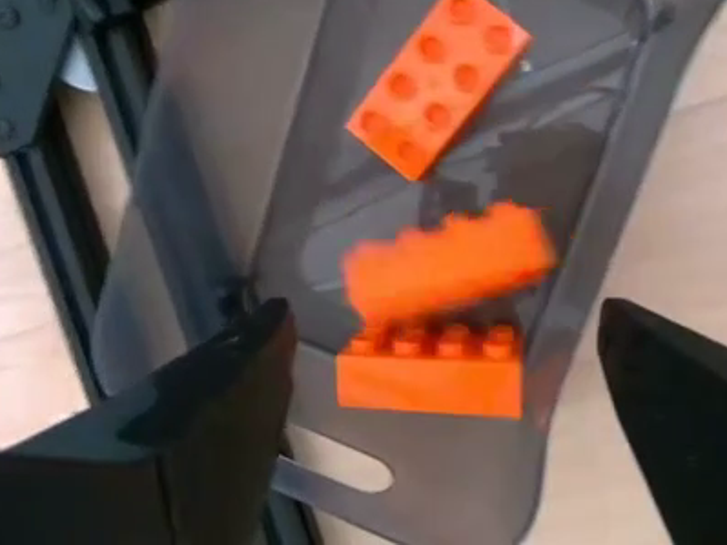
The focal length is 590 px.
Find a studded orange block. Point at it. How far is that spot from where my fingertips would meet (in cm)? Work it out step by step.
Where the fingertips would meet: pixel (454, 324), depth ≈ 11.0 cm
Studded orange block: pixel (465, 44), depth ≈ 19.0 cm
Ahead = object depth − fingertip depth = 19.0 − 11.0 = 8.0 cm
Right of the fingertips ≈ 1.1 cm
Down from the fingertips ≈ -7.6 cm
Total distance = √(ahead² + right² + down²) = √(8.0² + 1.1² + (-7.6)²) = 11.1 cm
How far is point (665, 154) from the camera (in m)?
0.211
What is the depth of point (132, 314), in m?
0.228
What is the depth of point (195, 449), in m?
0.062
